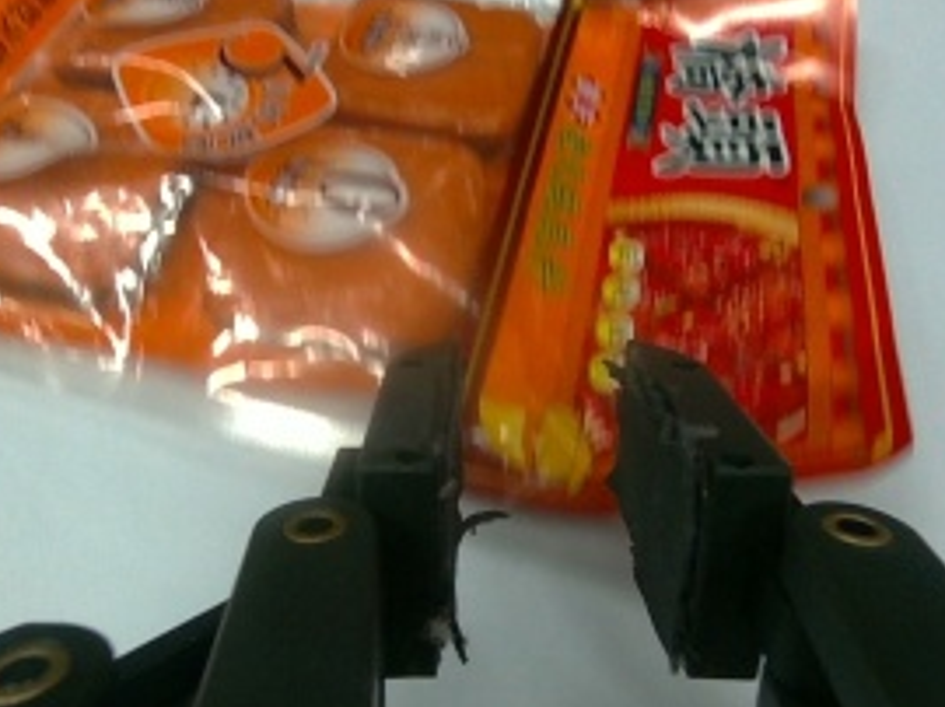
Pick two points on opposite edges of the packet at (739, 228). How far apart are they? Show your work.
Real size ≈ 9.0 cm
Opposite edges: (506, 258), (874, 211)
Apparent size = √((874 − 506)² + (258 − 211)²) = 371 px
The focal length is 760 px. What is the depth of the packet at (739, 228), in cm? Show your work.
Distance = focal length × real size ÷ apparent size = 760 × 9.0 ÷ 371 = 18.4 cm
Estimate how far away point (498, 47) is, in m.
0.217
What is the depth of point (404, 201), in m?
0.177
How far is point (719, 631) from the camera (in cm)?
7.8
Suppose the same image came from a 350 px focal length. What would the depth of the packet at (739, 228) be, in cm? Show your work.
Distance = focal length × real size ÷ apparent size = 350 × 9.0 ÷ 371 = 8.5 cm
